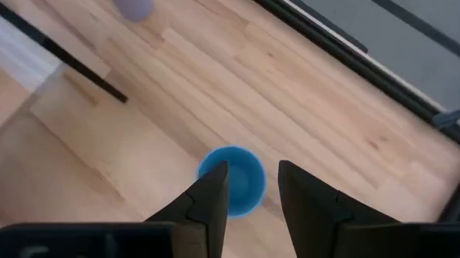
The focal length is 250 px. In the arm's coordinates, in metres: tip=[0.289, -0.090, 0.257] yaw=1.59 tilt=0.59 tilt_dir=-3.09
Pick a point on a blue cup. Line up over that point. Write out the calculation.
Blue cup: pixel (239, 187)
Spot straight below the gripper: (244, 181)
Offset right in the picture: about -0.006 m
Offset up in the picture: about -0.009 m
Picture right, in the arm's axes = (cos(yaw), sin(yaw)) = (cos(1.59), sin(1.59)) = (-0.019, 1.000)
Picture up, in the arm's axes = (-sin(yaw), cos(yaw)) = (-1.000, -0.019)
Move = offset right * picture right + offset up * picture up = -0.006 * (-0.019, 1.000) + (-0.009) * (-1.000, -0.019) = (0.009, -0.006) m
Target = tip + move = (0.289, -0.090) + (0.009, -0.006) = (0.298, -0.096) m
Distance to move = sqrt(0.009^2 + (-0.006)^2) = 0.011 m
Lined up already (within 0.02 m)? 0.011 < 0.02, so yes
